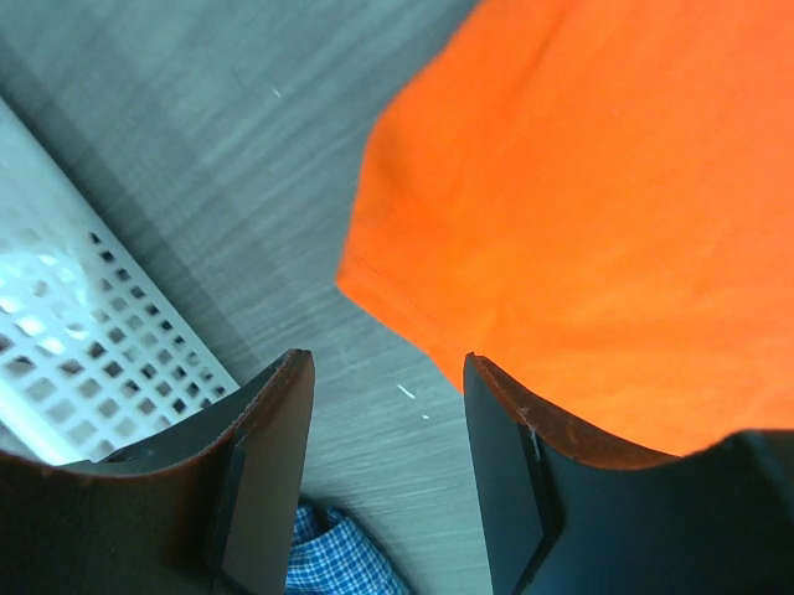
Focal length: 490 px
**How long is a straight line from the fingertips to the orange cloth at (596, 211)?**
about 3.6 inches

